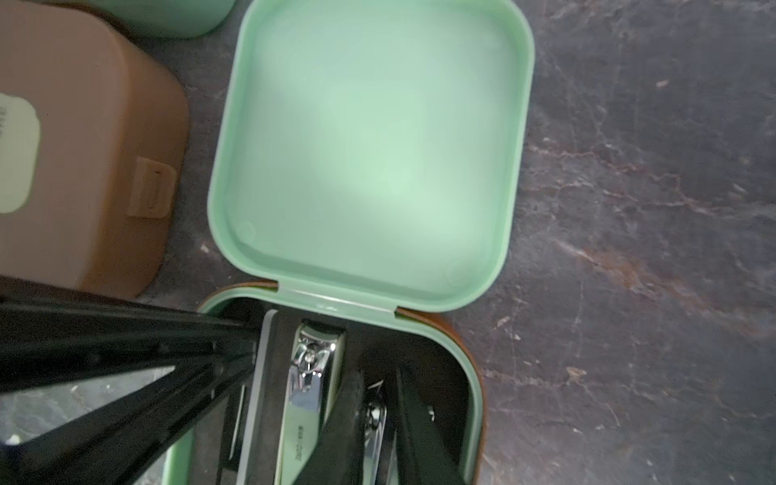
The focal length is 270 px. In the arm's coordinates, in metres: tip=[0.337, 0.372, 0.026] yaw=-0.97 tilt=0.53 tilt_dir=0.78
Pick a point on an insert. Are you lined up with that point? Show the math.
Insert: pixel (419, 348)
Spot straight below the gripper: (386, 376)
Offset right in the picture: about 0.012 m
Offset up in the picture: about 0.011 m
Picture right, in the arm's axes = (cos(yaw), sin(yaw)) = (cos(-0.97), sin(-0.97)) = (0.565, -0.825)
Picture up, in the arm's axes = (-sin(yaw), cos(yaw)) = (0.825, 0.565)
Move = offset right * picture right + offset up * picture up = 0.012 * (0.565, -0.825) + 0.011 * (0.825, 0.565) = (0.016, -0.004) m
New position = tip + move = (0.337, 0.372) + (0.016, -0.004) = (0.353, 0.368) m
Distance to move = sqrt(0.016^2 + (-0.004)^2) = 0.016 m
Lined up (within 0.02 m)? 0.016 < 0.02, so yes
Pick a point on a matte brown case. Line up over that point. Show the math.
Matte brown case: pixel (84, 146)
Spot straight below the gripper: (386, 376)
Offset right in the picture: about -0.105 m
Offset up in the picture: about 0.079 m
Picture right, in the arm's axes = (cos(yaw), sin(yaw)) = (cos(-0.97), sin(-0.97)) = (0.565, -0.825)
Picture up, in the arm's axes = (-sin(yaw), cos(yaw)) = (0.825, 0.565)
Move = offset right * picture right + offset up * picture up = -0.105 * (0.565, -0.825) + 0.079 * (0.825, 0.565) = (0.006, 0.131) m
New position = tip + move = (0.337, 0.372) + (0.006, 0.131) = (0.343, 0.503) m
Distance to move = sqrt(0.006^2 + 0.131^2) = 0.131 m
Lined up before the move (within 0.02 m)? 0.131 >= 0.02, so no
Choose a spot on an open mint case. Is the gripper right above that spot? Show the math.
Open mint case: pixel (369, 146)
Spot straight below the gripper: (386, 376)
Offset right in the picture: about -0.007 m
Offset up in the picture: about 0.084 m
Picture right, in the arm's axes = (cos(yaw), sin(yaw)) = (cos(-0.97), sin(-0.97)) = (0.565, -0.825)
Picture up, in the arm's axes = (-sin(yaw), cos(yaw)) = (0.825, 0.565)
Move = offset right * picture right + offset up * picture up = -0.007 * (0.565, -0.825) + 0.084 * (0.825, 0.565) = (0.065, 0.053) m
New position = tip + move = (0.337, 0.372) + (0.065, 0.053) = (0.402, 0.425) m
Distance to move = sqrt(0.065^2 + 0.053^2) = 0.084 m
Lined up (within 0.02 m)? 0.084 >= 0.02, so no
